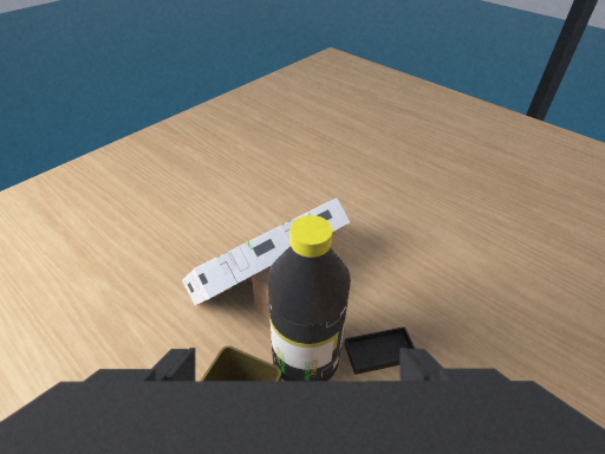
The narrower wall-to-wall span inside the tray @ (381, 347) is 3.1 cm.
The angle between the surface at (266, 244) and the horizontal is 37 degrees.
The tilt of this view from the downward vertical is 46 degrees.
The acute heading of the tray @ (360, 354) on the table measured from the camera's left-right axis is 13 degrees.
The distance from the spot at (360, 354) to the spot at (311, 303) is 14.2 cm.
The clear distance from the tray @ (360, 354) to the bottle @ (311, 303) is 0.8 cm.
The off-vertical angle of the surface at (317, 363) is 0 degrees.
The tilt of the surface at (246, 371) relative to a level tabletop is 90 degrees.
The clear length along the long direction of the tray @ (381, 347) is 6.2 cm.
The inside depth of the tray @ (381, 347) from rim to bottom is 0.9 cm.
